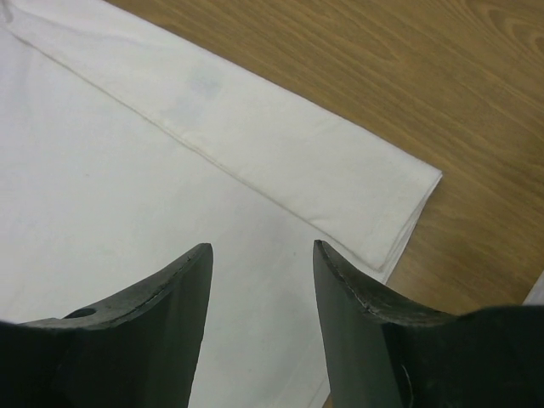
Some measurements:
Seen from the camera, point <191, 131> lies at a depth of 27.3 cm.
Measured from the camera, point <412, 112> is 25.9 cm away.
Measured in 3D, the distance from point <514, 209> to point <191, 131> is 25.1 cm.
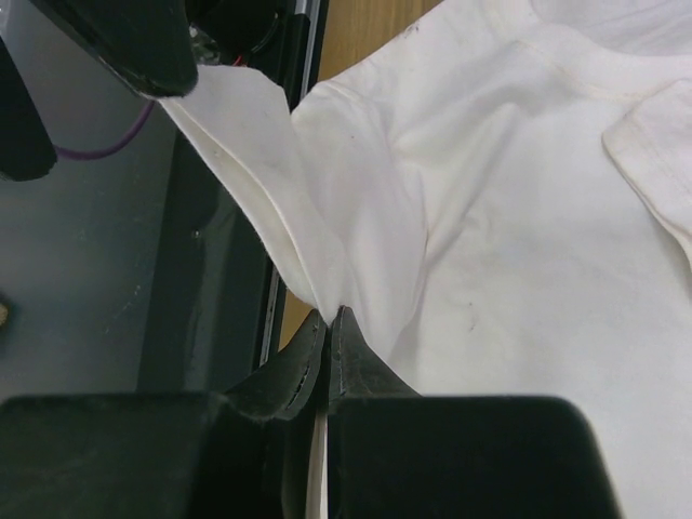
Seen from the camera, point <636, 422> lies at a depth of 21.7 cm.
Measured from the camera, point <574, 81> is 24.8 cm away.
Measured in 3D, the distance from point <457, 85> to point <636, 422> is 22.1 cm.
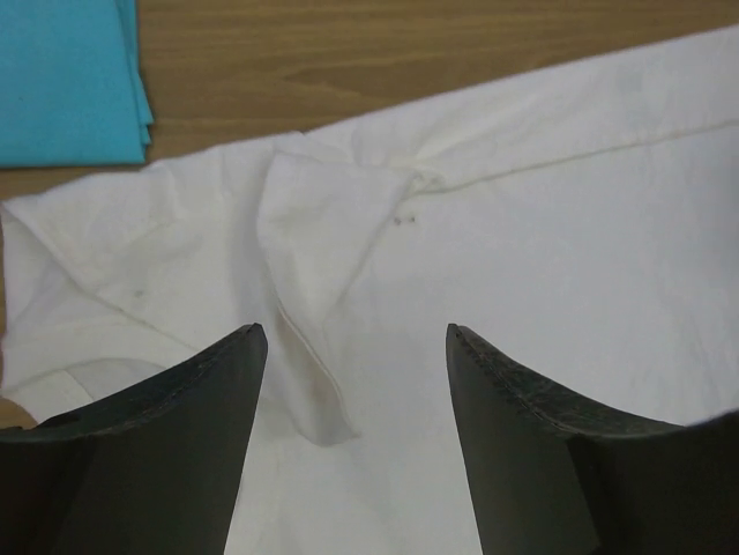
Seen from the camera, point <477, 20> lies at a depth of 33.8 cm.
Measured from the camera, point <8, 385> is 25.1 cm away.
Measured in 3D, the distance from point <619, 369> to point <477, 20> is 28.8 cm.
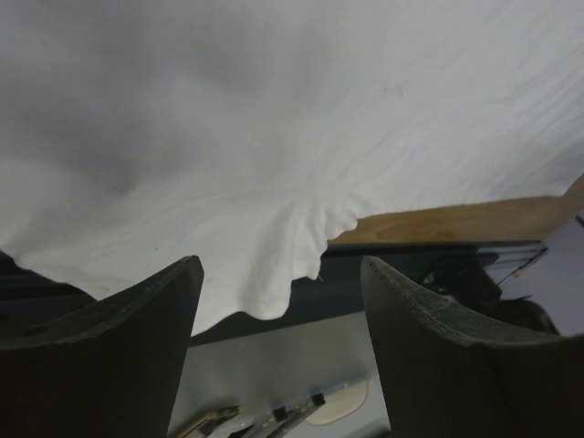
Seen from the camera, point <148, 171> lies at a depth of 17.5 cm.
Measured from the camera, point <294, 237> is 27.8 cm away.
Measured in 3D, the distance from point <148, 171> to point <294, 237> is 13.1 cm.
